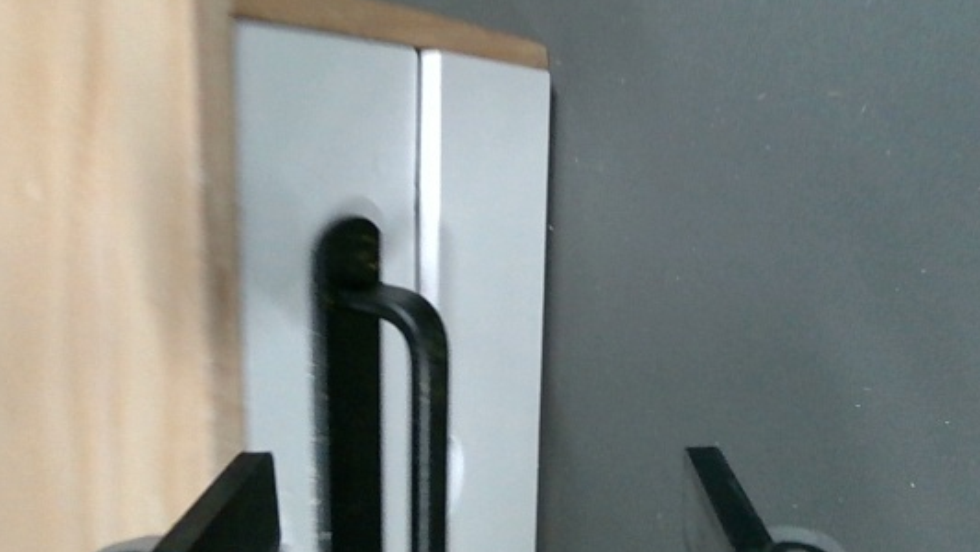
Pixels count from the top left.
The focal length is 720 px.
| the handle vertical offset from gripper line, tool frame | Up 1.4 inches |
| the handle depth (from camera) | 8.5 inches |
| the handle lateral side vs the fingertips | Left |
